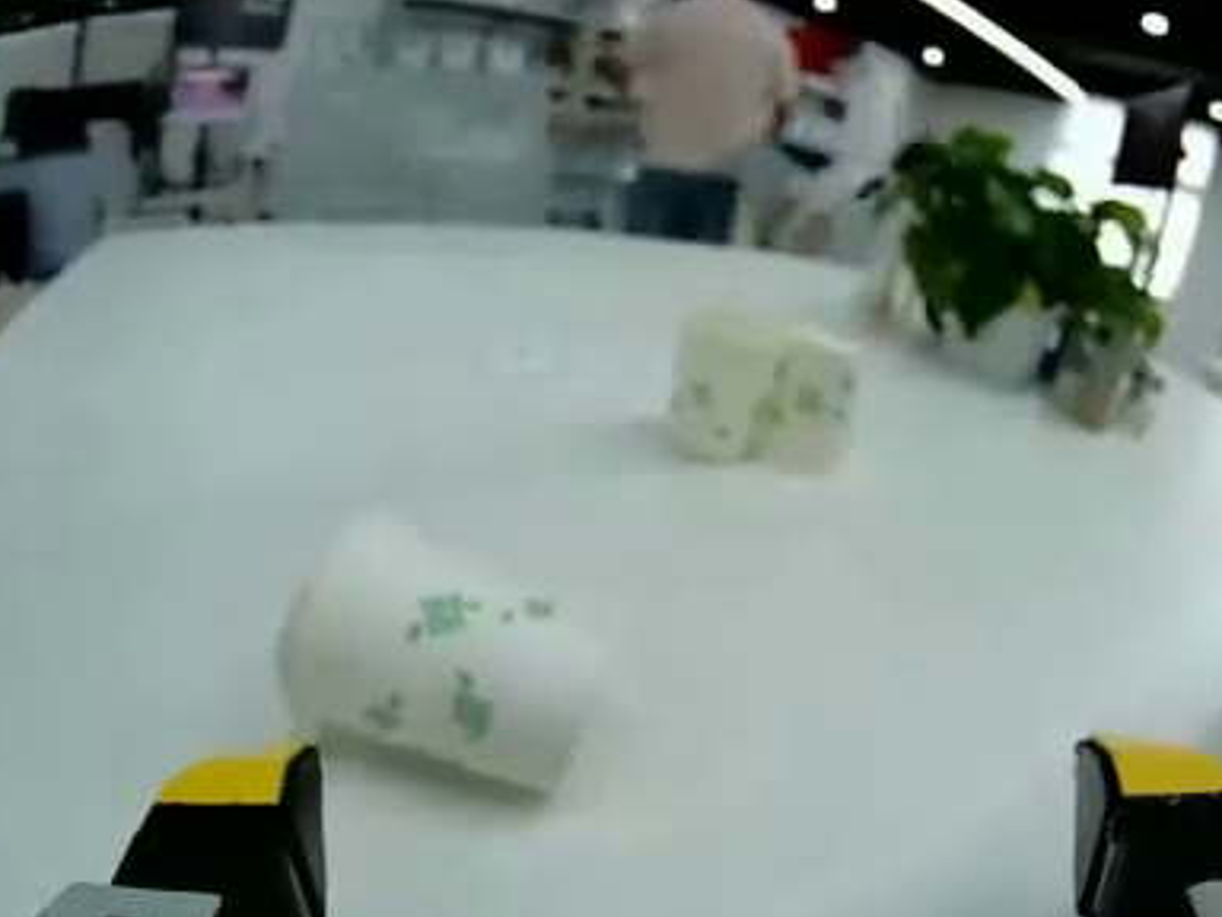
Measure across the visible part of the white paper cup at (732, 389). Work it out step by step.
True size ~ 5.4 cm
Edges: (676, 376), (766, 398)
Apparent size = sqrt((766 - 676)**2 + (398 - 376)**2) = 93 px
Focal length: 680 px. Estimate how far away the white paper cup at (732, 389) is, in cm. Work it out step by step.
Distance from the camera = focal length * true size / apparent size = 680 * 5.4 / 93 = 39.5 cm
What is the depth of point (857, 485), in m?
0.432
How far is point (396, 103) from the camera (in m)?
0.889
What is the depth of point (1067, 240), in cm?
64.1
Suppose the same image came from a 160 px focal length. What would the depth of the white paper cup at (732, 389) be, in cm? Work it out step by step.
Distance from the camera = focal length * true size / apparent size = 160 * 5.4 / 93 = 9.3 cm
